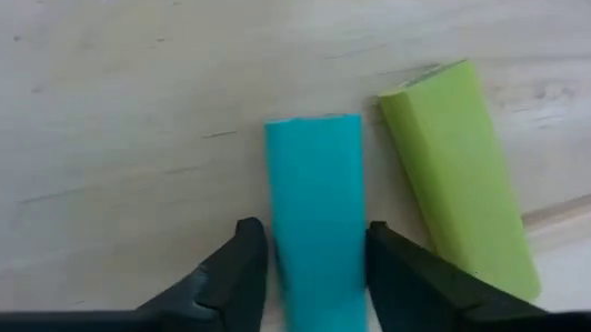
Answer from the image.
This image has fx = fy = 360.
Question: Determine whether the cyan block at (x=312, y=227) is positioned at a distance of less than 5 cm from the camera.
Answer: no

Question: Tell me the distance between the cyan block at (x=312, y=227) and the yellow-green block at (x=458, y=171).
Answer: around 4.1 cm

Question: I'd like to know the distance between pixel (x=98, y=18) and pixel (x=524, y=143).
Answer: around 12.3 cm

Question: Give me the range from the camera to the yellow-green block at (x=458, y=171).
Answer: around 9.4 cm

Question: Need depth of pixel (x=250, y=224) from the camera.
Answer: around 9.9 cm

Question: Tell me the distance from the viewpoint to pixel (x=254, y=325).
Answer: around 8.4 cm

